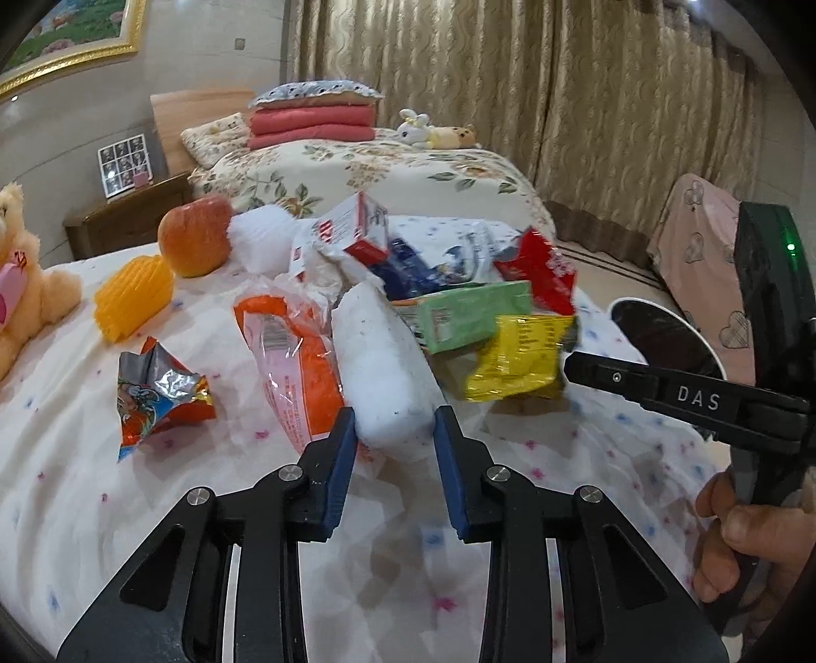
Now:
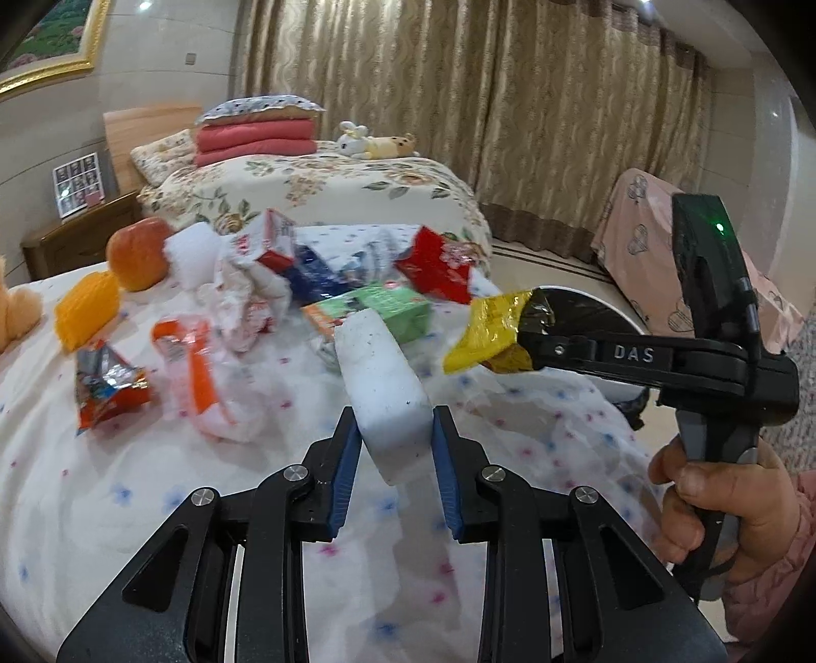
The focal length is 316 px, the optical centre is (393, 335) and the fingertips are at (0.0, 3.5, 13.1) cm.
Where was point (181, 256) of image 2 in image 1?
[247, 240]
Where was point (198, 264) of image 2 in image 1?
[268, 250]
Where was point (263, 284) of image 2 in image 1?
[355, 281]
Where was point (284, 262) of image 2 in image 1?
[377, 256]
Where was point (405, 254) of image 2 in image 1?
[507, 256]
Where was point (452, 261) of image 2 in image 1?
[558, 269]
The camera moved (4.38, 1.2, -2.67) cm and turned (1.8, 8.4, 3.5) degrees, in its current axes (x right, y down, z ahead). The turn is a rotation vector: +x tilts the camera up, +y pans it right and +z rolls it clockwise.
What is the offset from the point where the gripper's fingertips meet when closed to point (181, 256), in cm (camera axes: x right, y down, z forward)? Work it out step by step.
Same point in image 1: (247, 240)
Lens distortion: too large to triangulate
Depth ≈ 25.4 cm
Right of the camera ≈ -20.9 cm
Down from the camera ≈ -7.8 cm
From the fingertips = (right, down, depth) − fingertips = (-20.9, -7.8, 25.4) − (0.0, 3.5, 13.1) = (-20.9, -11.3, 12.3) cm
Is that point where the fingertips would close? no
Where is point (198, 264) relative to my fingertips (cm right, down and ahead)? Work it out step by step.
Same point in image 1: (268, 250)
Lens distortion: too large to triangulate
Depth ≈ 26.4 cm
Right of the camera ≈ -19.4 cm
Down from the camera ≈ -7.0 cm
From the fingertips = (right, down, depth) − fingertips = (-19.4, -7.0, 26.4) − (0.0, 3.5, 13.1) = (-19.4, -10.5, 13.3) cm
Is that point where the fingertips would close? no
